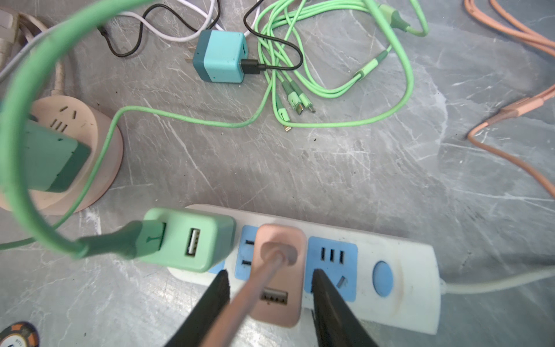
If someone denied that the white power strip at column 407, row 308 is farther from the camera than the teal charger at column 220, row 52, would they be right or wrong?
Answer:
Right.
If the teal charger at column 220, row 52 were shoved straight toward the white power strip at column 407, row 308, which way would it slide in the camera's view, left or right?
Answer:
Right.
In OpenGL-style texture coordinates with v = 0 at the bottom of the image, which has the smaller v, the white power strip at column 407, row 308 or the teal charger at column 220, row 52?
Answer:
The white power strip.
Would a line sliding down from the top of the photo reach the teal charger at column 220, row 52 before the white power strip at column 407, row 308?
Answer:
Yes.
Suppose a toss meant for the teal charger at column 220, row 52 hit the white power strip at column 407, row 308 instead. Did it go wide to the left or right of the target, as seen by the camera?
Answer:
Right.
